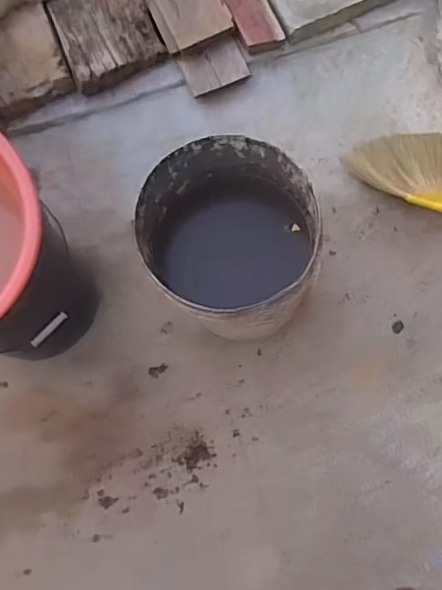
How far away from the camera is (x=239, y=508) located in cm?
108.4

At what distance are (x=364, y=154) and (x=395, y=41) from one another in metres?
0.319

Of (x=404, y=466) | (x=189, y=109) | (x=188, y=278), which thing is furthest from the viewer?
(x=189, y=109)

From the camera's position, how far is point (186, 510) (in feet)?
3.559

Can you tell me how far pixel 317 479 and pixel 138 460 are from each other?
35.1 centimetres

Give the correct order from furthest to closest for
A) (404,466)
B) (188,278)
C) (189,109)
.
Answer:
(189,109)
(404,466)
(188,278)

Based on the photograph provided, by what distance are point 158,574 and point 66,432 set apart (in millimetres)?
322

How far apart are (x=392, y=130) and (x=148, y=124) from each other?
1.762 feet

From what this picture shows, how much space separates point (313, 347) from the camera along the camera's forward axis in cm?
113.0

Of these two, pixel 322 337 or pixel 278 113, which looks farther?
pixel 278 113

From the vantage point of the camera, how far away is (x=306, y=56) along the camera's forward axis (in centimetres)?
129.2

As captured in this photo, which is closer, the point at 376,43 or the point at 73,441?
the point at 73,441

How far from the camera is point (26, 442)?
112.1 centimetres

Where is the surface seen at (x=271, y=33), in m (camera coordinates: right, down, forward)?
(0.113, -0.568, 1.241)

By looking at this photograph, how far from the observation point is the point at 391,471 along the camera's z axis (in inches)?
42.35

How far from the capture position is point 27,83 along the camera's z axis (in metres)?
1.223

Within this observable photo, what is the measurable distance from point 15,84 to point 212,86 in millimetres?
409

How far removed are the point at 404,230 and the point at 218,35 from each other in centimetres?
58.3

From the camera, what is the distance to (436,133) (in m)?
1.230

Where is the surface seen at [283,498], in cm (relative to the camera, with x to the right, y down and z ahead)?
(12.1, 39.4, 108.5)

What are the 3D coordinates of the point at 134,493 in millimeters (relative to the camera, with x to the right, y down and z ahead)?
(-165, 383, 1102)

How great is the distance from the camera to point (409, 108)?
49.25 inches
